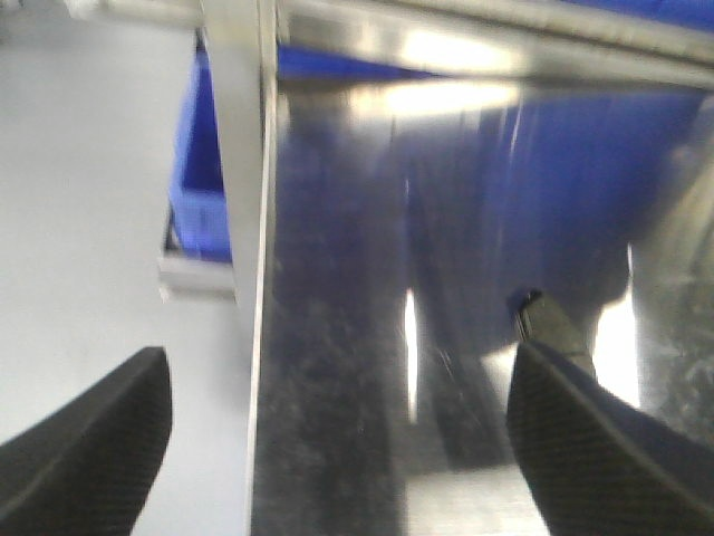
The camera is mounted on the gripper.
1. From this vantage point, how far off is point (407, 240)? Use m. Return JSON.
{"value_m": 0.427}
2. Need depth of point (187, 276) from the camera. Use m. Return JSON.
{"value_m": 0.956}
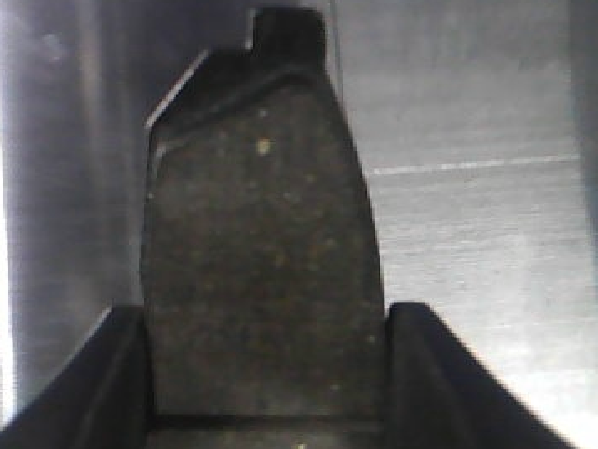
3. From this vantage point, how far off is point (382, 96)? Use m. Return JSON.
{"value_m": 0.208}
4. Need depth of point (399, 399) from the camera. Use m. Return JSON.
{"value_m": 0.111}
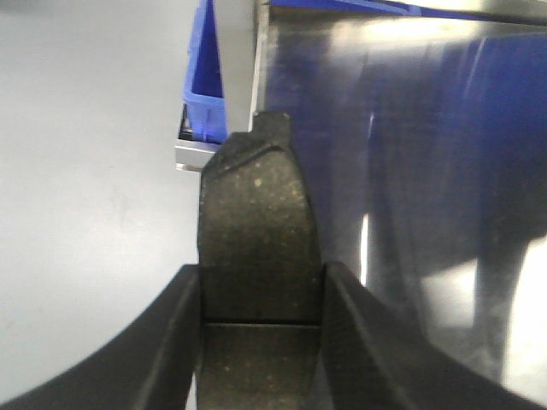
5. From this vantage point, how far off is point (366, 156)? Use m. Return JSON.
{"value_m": 0.401}
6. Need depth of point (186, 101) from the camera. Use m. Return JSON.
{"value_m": 0.795}
